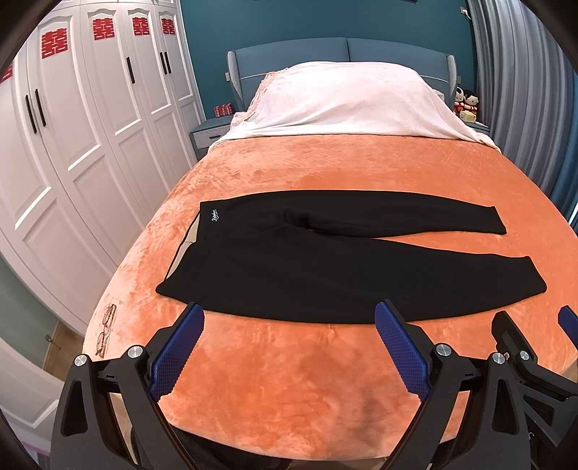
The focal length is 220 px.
The camera sees pixel (289, 124) at a depth of 106.0 cm.
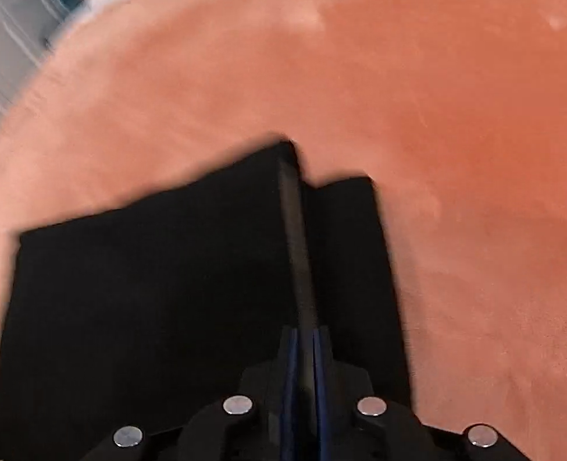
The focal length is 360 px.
The camera sees pixel (477, 279) at a depth of 15.5 cm.
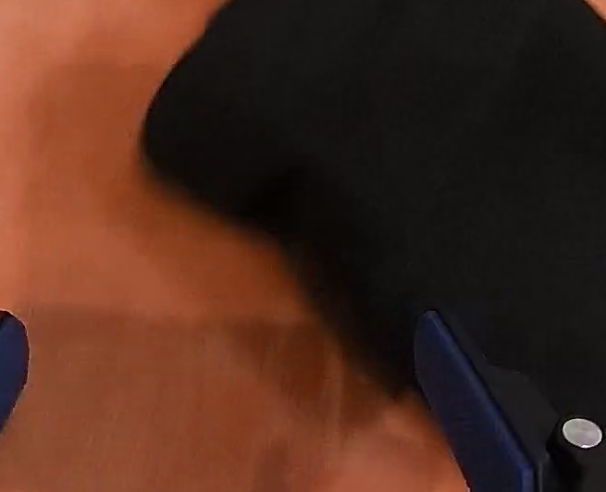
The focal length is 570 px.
The camera sees pixel (553, 479) at a depth of 7.6 cm.
